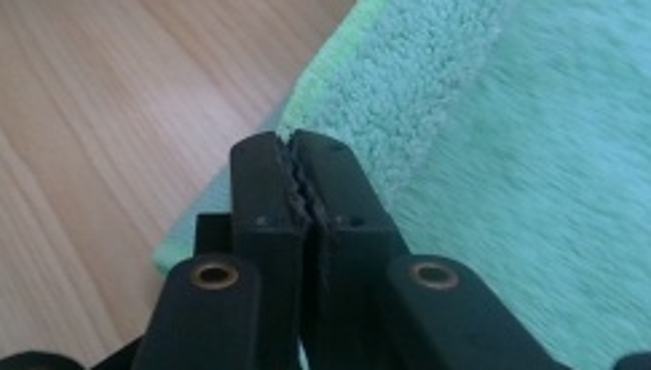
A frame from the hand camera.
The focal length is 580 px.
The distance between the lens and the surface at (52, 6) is 7.9 in.
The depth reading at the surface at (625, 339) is 6.9 in.
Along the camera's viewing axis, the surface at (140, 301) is 6.3 in out.
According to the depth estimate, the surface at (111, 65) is 7.6 in from the camera.
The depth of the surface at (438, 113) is 7.5 in.
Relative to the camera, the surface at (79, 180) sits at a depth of 6.8 in.
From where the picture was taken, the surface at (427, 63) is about 7.0 in away.
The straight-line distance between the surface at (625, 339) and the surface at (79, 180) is 6.4 in.
